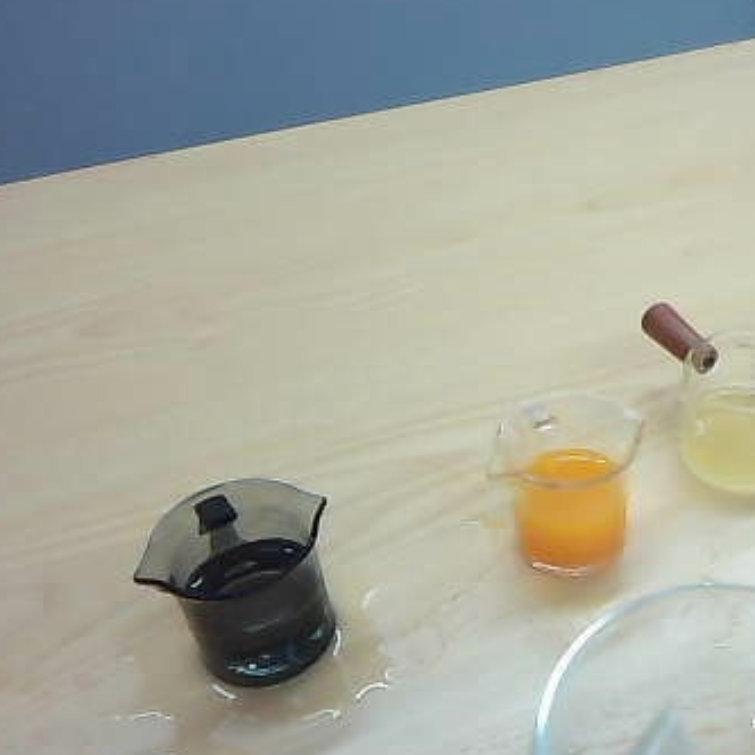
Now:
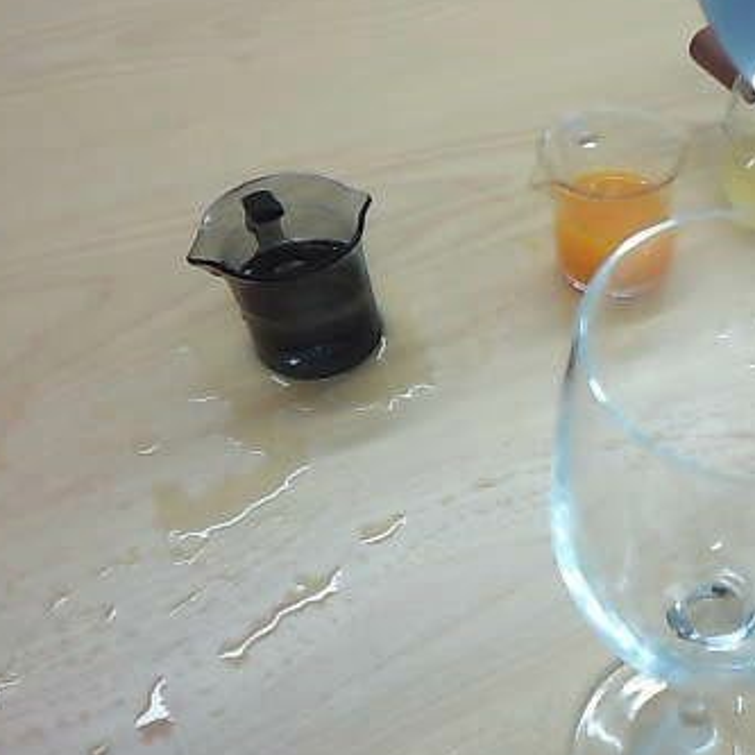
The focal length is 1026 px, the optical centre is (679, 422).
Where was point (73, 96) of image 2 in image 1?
[31, 391]
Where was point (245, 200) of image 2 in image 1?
[198, 507]
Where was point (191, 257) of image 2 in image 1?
[137, 576]
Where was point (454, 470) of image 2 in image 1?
out of view
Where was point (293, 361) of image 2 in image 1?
[240, 669]
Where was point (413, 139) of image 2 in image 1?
[373, 419]
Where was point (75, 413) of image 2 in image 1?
[9, 740]
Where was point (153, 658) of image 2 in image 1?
out of view
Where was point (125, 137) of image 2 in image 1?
[81, 432]
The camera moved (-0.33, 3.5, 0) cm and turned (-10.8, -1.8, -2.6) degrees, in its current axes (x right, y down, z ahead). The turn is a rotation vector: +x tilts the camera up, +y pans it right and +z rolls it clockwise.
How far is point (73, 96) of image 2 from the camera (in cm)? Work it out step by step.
Match in image 1: (31, 391)
Lens distortion: small
Corrected for the turn = (31, 391) rotated by (10.8, 1.8, 2.6) degrees = (65, 167)
Disparity in y = 167 - 96 = 71 px
Pixels from centre = 167 - 422 = -255 px
Depth = (focal length * move down - pixels from centre * move ahead) / disparity = (1026 * 3.5 - (-255) * 0) / 71 = (3591 - 0) / 71 = 3591 / 71 = 50.6 cm
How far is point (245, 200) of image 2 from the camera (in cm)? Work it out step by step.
Match in image 1: (198, 507)
Lens distortion: small
Corrected for the turn = (198, 507) rotated by (10.8, 1.8, 2.6) degrees = (236, 292)
Disparity in y = 292 - 200 = 92 px
Pixels from centre = 292 - 422 = -130 px
Depth = (focal length * move down - pixels from centre * move ahead) / disparity = (1026 * 3.5 - (-130) * 0) / 92 = (3591 - 0) / 92 = 3591 / 92 = 39.0 cm
